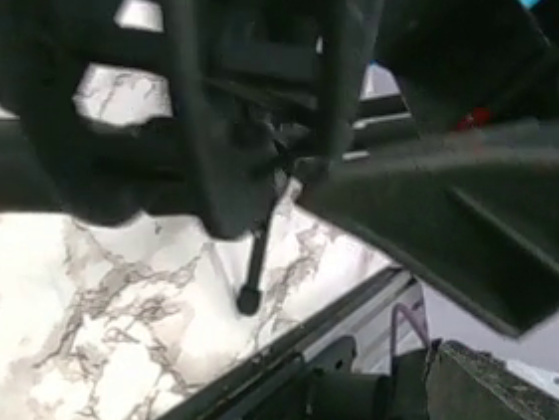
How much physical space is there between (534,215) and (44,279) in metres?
0.256

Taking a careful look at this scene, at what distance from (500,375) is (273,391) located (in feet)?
1.538

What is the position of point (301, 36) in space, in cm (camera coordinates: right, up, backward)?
(0.4, 3.5, -16.1)

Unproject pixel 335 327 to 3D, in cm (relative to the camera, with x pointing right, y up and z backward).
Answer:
(4.8, -10.3, -68.5)

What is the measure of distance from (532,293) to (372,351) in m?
0.564

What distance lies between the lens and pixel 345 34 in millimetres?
157

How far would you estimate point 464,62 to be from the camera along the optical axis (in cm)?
26.9

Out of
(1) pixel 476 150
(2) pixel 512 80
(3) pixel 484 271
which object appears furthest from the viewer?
(2) pixel 512 80

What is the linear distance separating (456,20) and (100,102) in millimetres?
221

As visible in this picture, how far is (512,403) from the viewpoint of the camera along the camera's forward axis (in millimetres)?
110

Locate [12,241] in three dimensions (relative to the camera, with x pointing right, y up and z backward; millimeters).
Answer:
(-126, -15, -360)

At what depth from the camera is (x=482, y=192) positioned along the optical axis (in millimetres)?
188

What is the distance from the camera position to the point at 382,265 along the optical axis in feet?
2.662

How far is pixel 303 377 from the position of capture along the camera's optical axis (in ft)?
2.000

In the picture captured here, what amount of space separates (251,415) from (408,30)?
0.337m

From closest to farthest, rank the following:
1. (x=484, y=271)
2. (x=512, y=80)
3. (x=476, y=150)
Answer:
(x=476, y=150), (x=484, y=271), (x=512, y=80)

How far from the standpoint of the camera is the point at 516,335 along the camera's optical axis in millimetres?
214

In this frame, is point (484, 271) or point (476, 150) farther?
point (484, 271)

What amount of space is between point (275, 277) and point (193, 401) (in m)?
0.143

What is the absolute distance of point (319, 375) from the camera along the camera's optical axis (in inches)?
24.36

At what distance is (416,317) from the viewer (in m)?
0.876
